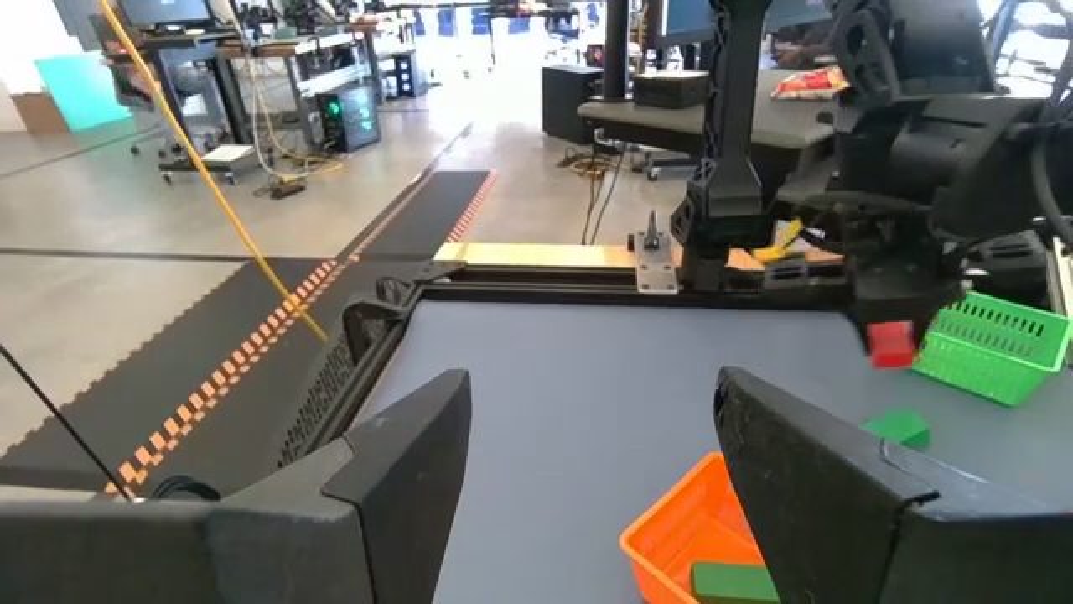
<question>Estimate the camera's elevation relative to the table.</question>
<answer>~370 millimeters</answer>
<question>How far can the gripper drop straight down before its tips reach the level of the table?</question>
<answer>~294 millimeters</answer>
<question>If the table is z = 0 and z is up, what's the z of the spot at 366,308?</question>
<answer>~26 millimeters</answer>
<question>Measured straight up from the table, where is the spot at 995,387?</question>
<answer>~19 millimeters</answer>
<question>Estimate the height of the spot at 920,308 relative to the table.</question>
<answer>~169 millimeters</answer>
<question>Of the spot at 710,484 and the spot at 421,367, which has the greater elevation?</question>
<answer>the spot at 710,484</answer>
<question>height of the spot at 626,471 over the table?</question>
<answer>~0 millimeters</answer>
